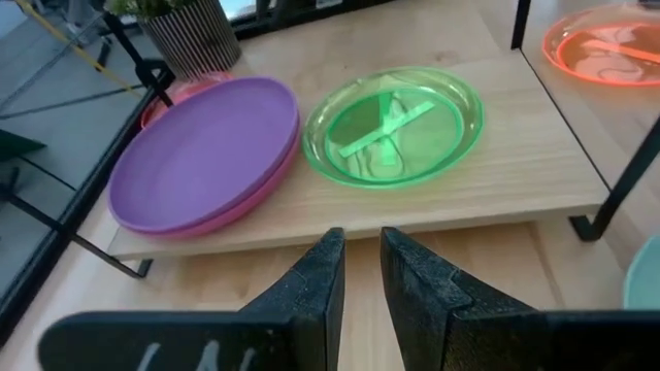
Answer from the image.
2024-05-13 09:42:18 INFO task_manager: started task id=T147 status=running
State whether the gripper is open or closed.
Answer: The gripper is slightly open, with a narrow gap between its fingers.
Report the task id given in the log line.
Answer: The task id is T147.
How far is the magenta plate at (222, 218) located from point (301, 41) in centimetres?
Answer: About 43.7 centimetres
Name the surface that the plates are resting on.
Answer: A light wooden shelf
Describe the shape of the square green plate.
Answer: The green plate is round, not square.
